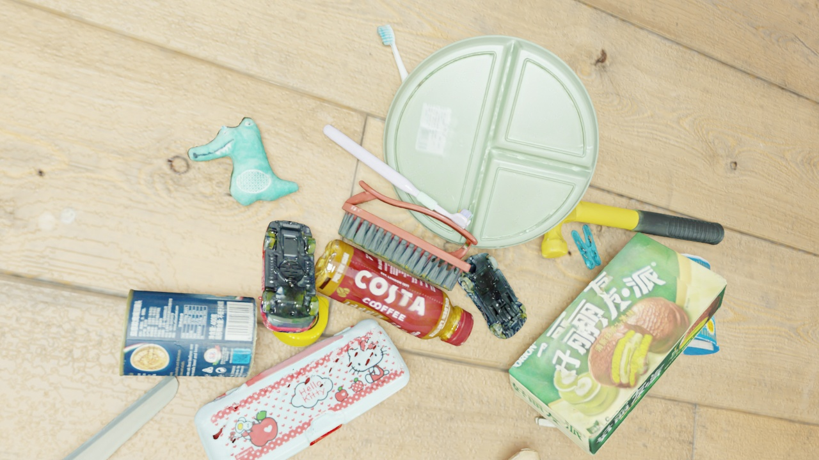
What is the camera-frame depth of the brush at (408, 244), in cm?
61.9
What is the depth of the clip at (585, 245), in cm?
74.1
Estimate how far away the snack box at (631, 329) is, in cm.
65.9
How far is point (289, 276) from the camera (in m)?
0.541
